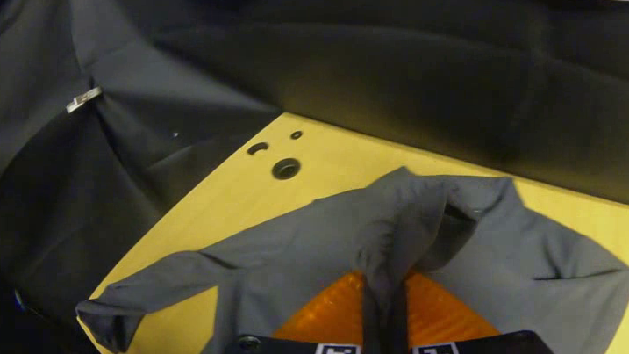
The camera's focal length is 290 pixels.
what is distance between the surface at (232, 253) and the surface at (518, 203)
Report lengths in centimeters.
~41.0 cm
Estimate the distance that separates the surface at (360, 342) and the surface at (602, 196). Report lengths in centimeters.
~45.0 cm
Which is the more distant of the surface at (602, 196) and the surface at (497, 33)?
the surface at (602, 196)
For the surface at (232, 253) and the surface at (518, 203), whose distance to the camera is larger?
the surface at (232, 253)
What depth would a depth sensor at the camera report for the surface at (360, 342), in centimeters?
~8.2 cm
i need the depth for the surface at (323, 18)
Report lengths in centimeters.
~25.4 cm
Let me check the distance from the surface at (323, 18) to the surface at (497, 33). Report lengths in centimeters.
~17.8 cm
